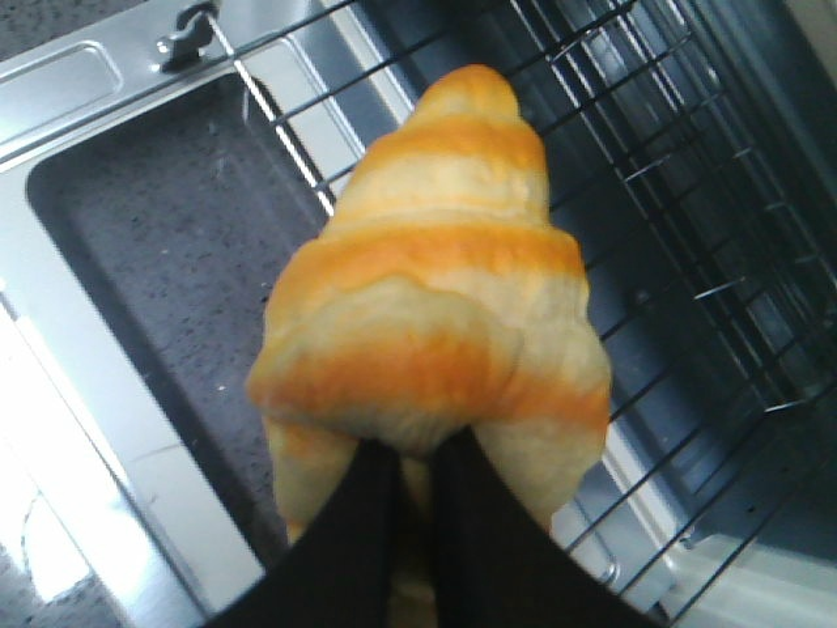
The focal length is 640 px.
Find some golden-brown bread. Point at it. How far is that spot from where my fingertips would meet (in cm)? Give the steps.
Where the fingertips would meet: at (427, 474), depth ~ 11.7 cm
Golden-brown bread: at (428, 319), depth ~ 10.7 cm
Forward = object depth - fingertip depth = 10.7 - 11.7 = -1.0 cm
Right of the fingertips ~ 0.0 cm
Down from the fingertips ~ -2.9 cm
Distance = sqrt(forward**2 + right**2 + down**2) = sqrt((-1.0)**2 + 0.0**2 + (-2.9)**2) = 3.1 cm
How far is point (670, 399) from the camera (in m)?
0.28
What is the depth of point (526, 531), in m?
0.08
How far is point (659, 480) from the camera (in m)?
0.26
